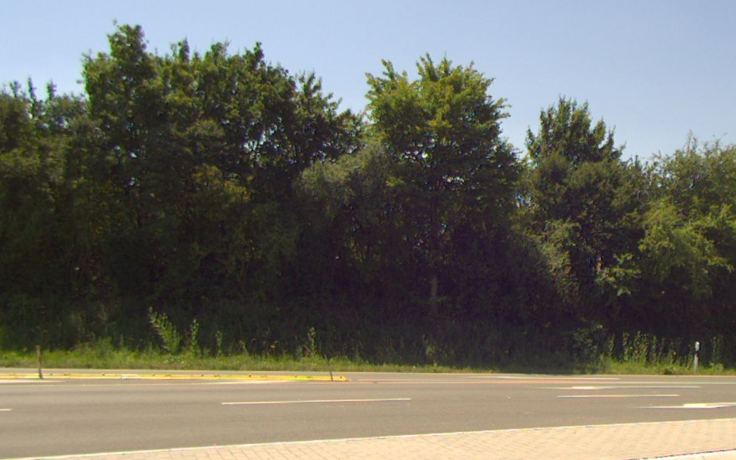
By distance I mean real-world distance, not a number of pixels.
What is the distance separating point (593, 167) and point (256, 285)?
14.7 m

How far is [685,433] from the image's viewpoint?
7.08 m

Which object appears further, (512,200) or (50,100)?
(512,200)

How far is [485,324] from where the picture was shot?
2774cm

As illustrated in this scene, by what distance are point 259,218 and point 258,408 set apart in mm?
17587

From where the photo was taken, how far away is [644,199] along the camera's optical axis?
3097cm

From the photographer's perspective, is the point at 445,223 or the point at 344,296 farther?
the point at 445,223

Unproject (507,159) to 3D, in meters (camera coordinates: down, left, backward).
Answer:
(-2.49, -5.16, -27.20)

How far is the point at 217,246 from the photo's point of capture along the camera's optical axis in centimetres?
2838

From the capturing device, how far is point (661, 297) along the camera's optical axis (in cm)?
3197

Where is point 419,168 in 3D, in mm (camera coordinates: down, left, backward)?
(-2084, -1859, -26524)

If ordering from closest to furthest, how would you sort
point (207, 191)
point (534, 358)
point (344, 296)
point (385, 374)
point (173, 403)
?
point (173, 403)
point (385, 374)
point (534, 358)
point (207, 191)
point (344, 296)

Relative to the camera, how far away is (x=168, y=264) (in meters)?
27.1

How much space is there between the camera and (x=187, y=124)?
27.2 metres

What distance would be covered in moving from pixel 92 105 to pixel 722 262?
25.5m

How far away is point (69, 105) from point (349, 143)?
9.92 m

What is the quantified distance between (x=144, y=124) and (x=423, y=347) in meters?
11.9

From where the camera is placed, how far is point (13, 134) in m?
27.8

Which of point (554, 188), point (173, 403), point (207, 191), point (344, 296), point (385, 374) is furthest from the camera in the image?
point (554, 188)

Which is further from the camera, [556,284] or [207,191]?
[556,284]

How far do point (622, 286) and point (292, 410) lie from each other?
2343cm

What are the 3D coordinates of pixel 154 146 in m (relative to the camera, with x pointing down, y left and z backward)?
(-2.65, 7.05, -26.88)

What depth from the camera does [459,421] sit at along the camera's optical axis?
8.02 m
